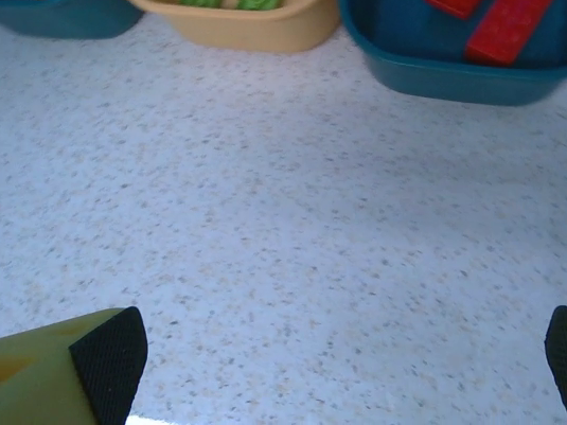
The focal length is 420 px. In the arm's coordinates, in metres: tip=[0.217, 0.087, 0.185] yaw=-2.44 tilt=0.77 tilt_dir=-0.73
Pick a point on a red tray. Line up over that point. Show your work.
Red tray: pixel (476, 75)
Spot straight below the gripper: (382, 311)
Offset right in the picture ~ 0.059 m
Offset up in the picture ~ 0.124 m
Picture right, in the arm's axes = (cos(yaw), sin(yaw)) = (cos(-2.44), sin(-2.44)) = (-0.764, -0.645)
Picture up, in the arm's axes = (-sin(yaw), cos(yaw)) = (0.645, -0.764)
Move = offset right * picture right + offset up * picture up = 0.059 * (-0.764, -0.645) + 0.124 * (0.645, -0.764) = (0.035, -0.133) m
Target = tip + move = (0.217, 0.087) + (0.035, -0.133) = (0.252, -0.046) m
Length of the move = sqrt(0.035**2 + (-0.133)**2) = 0.138 m
Lined up before the move (within 0.02 m)? 0.138 >= 0.02, so no
